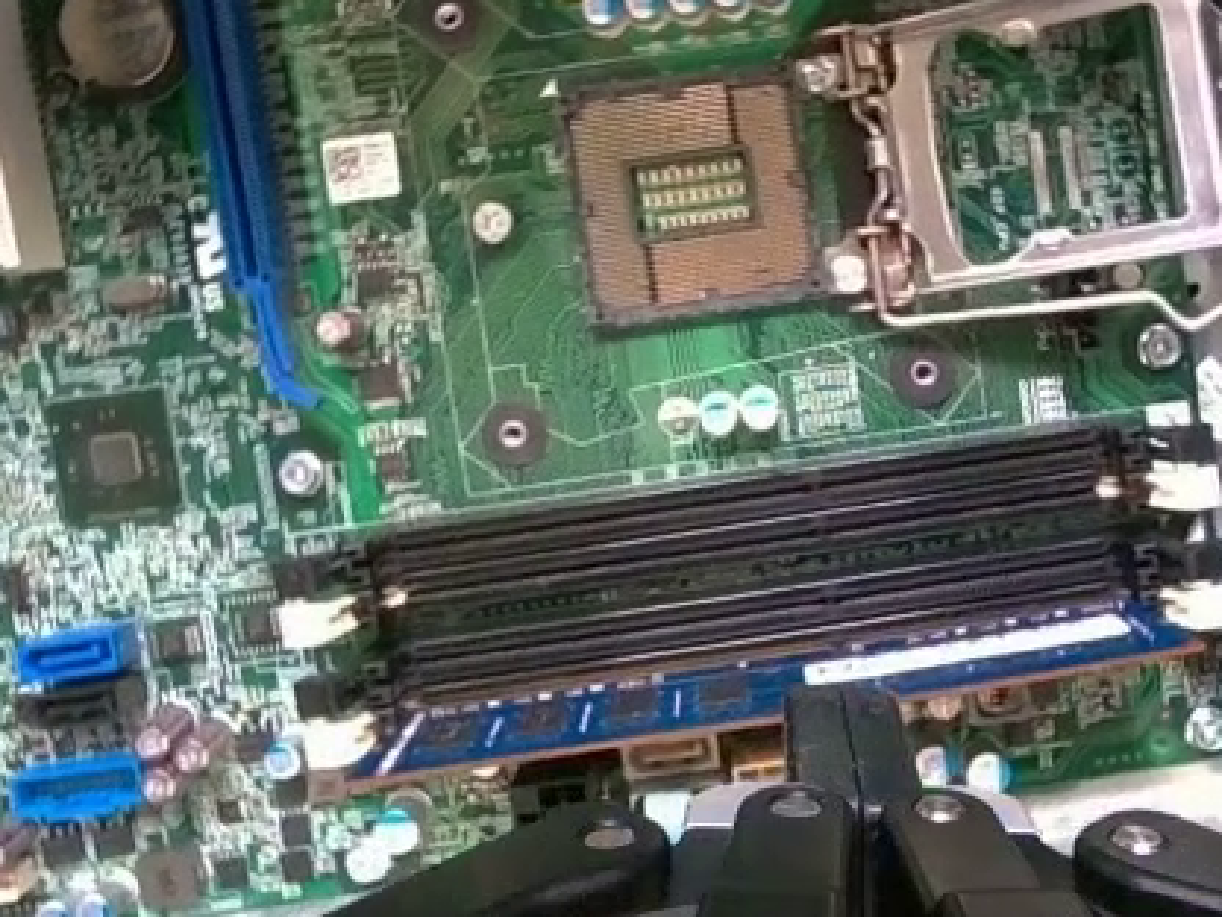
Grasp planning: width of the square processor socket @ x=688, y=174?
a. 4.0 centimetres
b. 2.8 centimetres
a.
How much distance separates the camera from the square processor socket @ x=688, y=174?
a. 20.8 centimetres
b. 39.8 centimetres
a.
